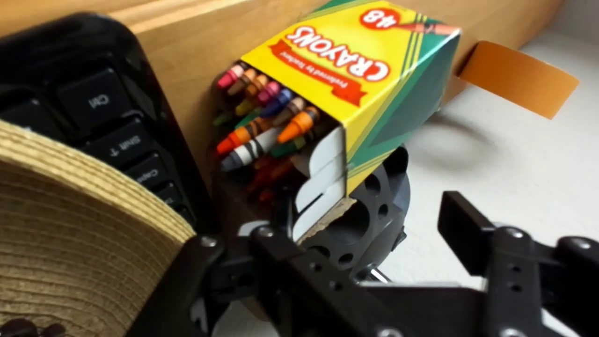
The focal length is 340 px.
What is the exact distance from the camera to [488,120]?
531mm

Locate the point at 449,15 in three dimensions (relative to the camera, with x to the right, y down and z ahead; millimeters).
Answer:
(140, -147, 327)

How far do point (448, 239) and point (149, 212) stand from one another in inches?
4.92

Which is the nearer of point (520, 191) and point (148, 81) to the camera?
point (148, 81)

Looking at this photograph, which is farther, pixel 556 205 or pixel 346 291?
pixel 556 205

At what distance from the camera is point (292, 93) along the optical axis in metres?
0.159

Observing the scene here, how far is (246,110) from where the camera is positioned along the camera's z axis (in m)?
0.172

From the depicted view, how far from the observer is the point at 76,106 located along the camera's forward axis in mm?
114

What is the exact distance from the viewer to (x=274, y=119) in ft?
0.517

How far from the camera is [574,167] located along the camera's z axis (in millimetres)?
476

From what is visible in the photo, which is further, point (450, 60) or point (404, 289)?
point (450, 60)

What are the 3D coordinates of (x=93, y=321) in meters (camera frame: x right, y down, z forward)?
(-0.090, 0.065, 0.148)

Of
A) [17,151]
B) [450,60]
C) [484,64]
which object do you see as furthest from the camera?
[484,64]

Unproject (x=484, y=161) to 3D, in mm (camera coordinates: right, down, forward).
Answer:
(250, -12, 472)

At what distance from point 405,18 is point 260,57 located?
0.080m

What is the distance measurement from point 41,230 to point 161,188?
0.048m

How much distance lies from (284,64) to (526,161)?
0.445 metres

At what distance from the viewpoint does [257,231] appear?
120 millimetres

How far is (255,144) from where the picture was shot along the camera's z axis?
15.8 cm

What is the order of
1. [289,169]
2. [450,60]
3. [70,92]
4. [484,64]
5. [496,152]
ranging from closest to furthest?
[70,92] → [289,169] → [450,60] → [484,64] → [496,152]

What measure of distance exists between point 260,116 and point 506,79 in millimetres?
359

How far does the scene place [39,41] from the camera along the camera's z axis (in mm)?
103

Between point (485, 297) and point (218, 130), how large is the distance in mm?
149
